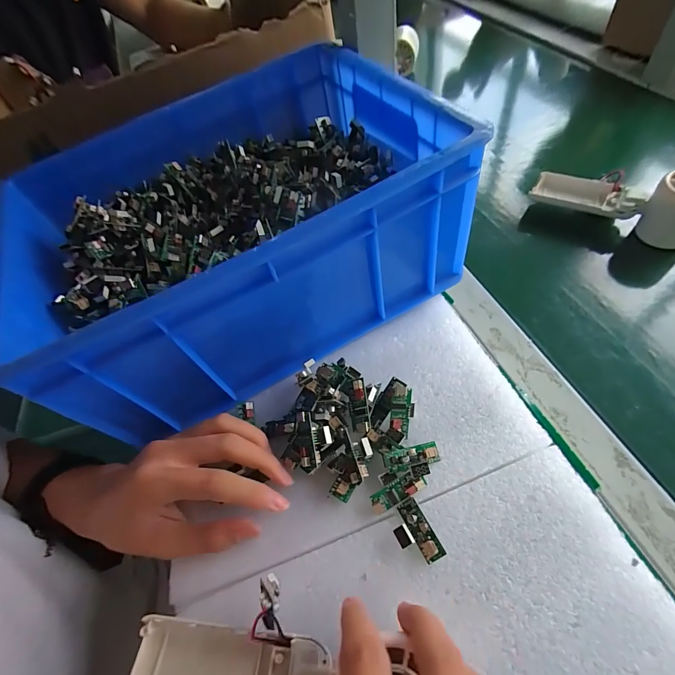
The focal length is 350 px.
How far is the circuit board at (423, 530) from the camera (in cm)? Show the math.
Edges: (398, 504), (433, 563)
Physical span ≈ 4.3 cm
Span in pixels = sqrt((433 - 398)^2 + (563 - 504)^2) = 69 px
Distance from the camera = focal length * physical span / span in pixels = 350 * 4.3 / 69 = 21.8 cm
